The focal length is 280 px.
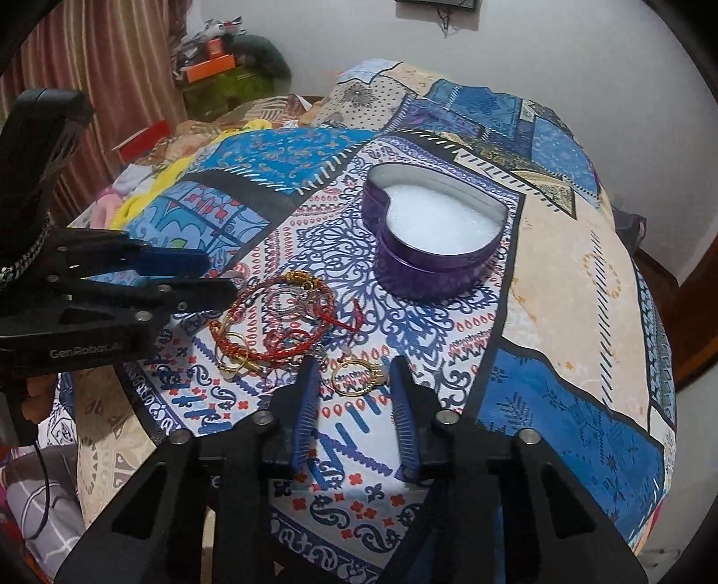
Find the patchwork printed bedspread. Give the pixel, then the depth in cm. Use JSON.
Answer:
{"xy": [561, 252], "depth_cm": 19.6}

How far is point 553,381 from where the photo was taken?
11.1 centimetres

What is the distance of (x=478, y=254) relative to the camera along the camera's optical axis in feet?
0.436

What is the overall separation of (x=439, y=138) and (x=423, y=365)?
26.7 centimetres

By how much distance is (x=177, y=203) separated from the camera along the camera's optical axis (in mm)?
203

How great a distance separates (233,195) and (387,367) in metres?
0.184

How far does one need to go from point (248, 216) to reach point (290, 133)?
18.1 cm

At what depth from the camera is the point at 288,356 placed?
0.417 feet

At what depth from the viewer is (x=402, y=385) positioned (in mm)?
100

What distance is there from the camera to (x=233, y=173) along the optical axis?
0.227 metres

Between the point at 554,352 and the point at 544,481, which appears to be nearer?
the point at 544,481

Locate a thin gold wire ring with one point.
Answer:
[357, 378]

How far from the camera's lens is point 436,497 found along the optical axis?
7.5cm

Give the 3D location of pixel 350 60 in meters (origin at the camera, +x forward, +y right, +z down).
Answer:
(1.145, 0.007, -1.337)

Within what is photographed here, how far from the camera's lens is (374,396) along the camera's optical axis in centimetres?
11.3

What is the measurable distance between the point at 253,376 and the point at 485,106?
0.813 m

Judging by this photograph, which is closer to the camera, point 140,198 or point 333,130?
point 333,130

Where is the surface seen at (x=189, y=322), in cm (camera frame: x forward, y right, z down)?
(14.1, -9.2, 1.4)

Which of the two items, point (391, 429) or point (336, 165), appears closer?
point (391, 429)
